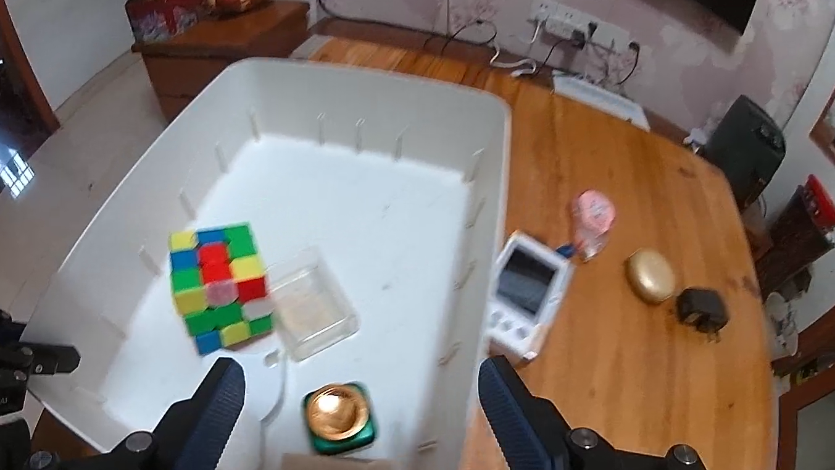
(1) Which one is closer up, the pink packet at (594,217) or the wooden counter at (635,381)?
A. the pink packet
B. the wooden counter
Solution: B.
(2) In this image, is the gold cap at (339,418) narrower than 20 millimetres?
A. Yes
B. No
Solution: B.
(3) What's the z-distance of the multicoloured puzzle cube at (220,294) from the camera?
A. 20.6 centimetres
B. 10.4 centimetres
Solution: A.
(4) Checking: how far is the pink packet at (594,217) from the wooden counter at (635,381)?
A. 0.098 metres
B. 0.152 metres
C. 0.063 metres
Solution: B.
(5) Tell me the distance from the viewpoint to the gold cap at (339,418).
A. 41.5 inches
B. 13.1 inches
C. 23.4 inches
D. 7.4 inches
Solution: D.
